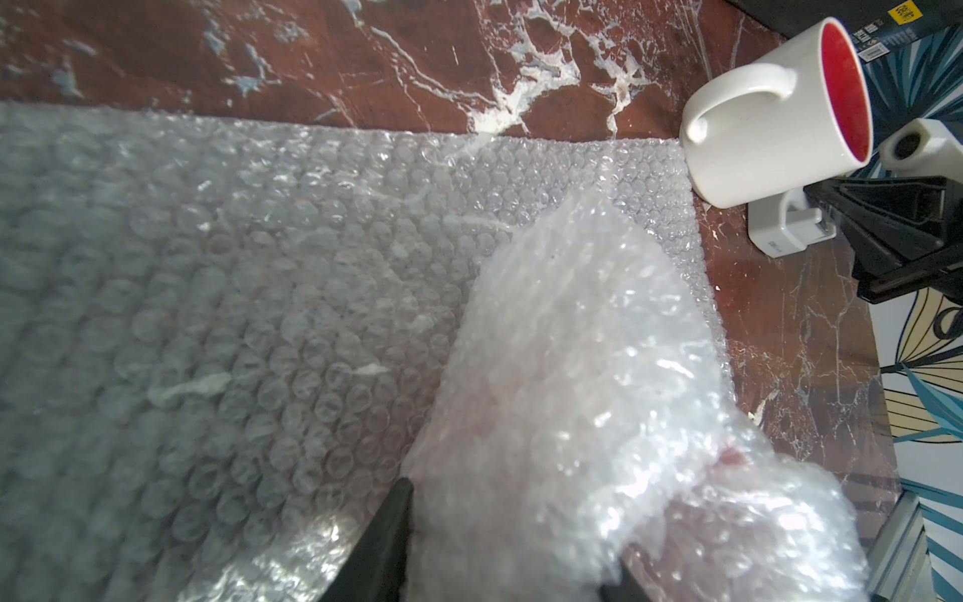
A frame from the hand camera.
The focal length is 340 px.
(1) How should the gripper move laterally to line up with the white mug: to the right or to the left?
Solution: right
(2) quick one: does the bubble wrap @ [238, 270] move right or left to get to the white mug?
Solution: right
(3) If the gripper picked up the bubble wrap @ [238, 270], would it bring it closer to the camera or farther from the camera to place it at the white mug?
Solution: farther
(4) For reaching the bubble wrap @ [238, 270], does the white mug go up or down in the picture?
Solution: down
